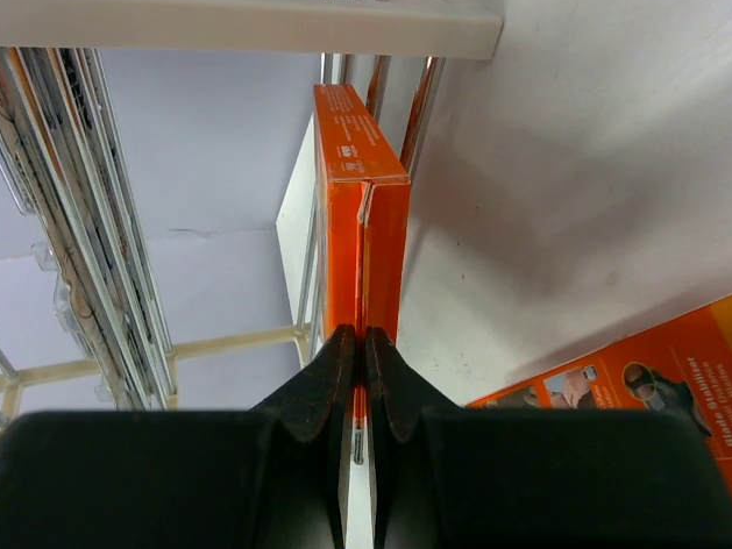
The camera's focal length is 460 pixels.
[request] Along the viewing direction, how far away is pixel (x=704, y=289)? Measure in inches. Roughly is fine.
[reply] 5 inches.
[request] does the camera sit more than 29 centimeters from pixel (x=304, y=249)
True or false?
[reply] True.
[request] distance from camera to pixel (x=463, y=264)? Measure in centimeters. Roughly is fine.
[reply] 25 centimeters.
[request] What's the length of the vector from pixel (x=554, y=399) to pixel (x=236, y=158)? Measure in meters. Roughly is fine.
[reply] 0.55 meters.
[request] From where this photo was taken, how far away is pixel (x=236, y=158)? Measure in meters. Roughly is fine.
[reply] 0.61 meters.
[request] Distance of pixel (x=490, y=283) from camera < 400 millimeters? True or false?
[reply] True.
